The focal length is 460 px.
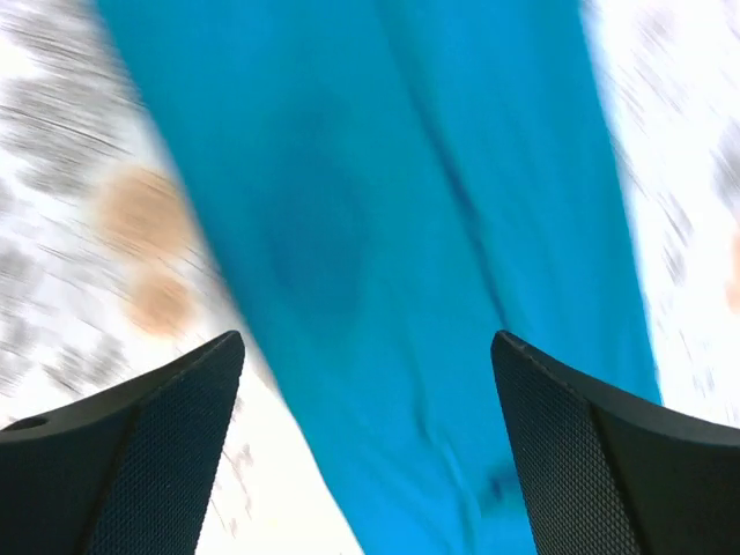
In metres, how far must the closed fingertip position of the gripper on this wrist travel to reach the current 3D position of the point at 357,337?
0.098

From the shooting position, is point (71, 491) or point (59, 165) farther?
point (59, 165)

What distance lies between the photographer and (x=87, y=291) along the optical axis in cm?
20.1

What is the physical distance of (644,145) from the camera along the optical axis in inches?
11.12

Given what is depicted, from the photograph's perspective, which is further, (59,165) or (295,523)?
(295,523)

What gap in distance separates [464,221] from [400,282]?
0.160ft

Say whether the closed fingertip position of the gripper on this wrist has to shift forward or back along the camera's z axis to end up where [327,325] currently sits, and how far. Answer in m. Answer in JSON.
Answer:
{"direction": "forward", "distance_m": 0.091}

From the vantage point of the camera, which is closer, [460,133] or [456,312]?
[460,133]

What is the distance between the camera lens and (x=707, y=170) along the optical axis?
305 millimetres

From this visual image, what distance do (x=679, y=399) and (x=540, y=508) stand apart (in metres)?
0.314

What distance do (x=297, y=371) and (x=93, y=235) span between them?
4.55 inches

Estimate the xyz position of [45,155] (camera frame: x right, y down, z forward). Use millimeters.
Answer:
(-134, -52, 185)

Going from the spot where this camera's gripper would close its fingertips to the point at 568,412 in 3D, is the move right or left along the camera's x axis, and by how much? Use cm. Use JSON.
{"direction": "right", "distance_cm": 4.2}

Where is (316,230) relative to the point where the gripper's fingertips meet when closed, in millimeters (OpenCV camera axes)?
(-26, -45, 77)

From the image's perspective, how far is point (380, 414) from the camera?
0.859 ft

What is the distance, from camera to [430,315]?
258 mm

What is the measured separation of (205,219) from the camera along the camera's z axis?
210mm

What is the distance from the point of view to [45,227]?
0.191 m

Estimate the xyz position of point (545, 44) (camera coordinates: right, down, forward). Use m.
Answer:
(0.094, -0.128, 0.242)

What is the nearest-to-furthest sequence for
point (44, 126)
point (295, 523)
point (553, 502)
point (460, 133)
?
point (553, 502), point (44, 126), point (460, 133), point (295, 523)

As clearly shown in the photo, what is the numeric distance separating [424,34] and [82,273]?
0.195 m

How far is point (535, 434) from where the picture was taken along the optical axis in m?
0.110

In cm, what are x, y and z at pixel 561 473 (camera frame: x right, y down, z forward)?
(4.1, 4.1, 9.6)

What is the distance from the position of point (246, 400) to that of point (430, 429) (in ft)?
0.367

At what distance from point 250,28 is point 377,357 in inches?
6.79

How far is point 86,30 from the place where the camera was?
180mm

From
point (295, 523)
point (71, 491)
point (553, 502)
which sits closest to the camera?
point (71, 491)
